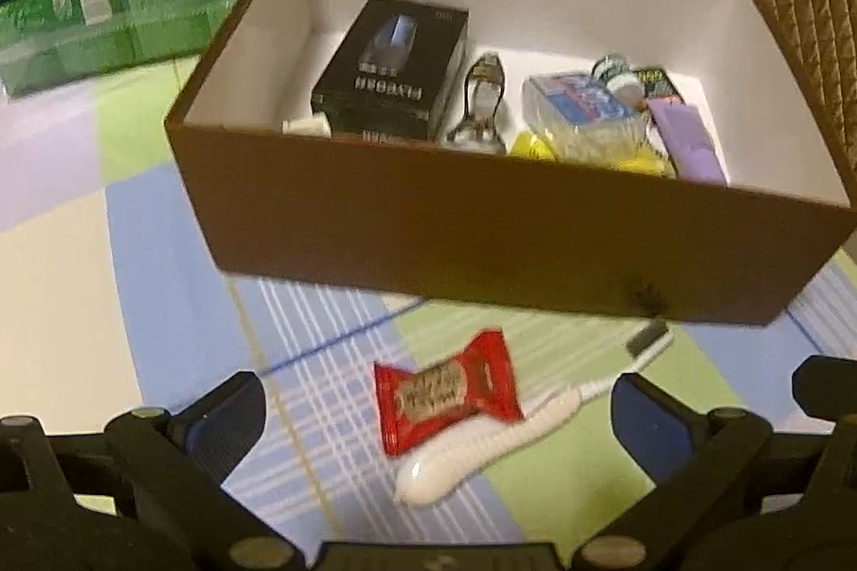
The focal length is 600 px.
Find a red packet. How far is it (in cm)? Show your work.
Position in the image: (422, 404)
Opposite edges: (379, 411), (513, 372)
Size in pixels = sqrt((513 - 379)**2 + (411 - 372)**2) = 140 px
Physical size ~ 6.9 cm
Depth = focal length * physical size / size in pixels = 600 * 6.9 / 140 = 29.6 cm
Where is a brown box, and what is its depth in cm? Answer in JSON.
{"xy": [404, 218], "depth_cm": 27.6}
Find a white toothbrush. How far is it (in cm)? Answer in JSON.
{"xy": [472, 444], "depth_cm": 27.1}
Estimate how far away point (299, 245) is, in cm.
30.3
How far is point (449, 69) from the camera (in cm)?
39.5
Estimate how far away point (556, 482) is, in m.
0.275
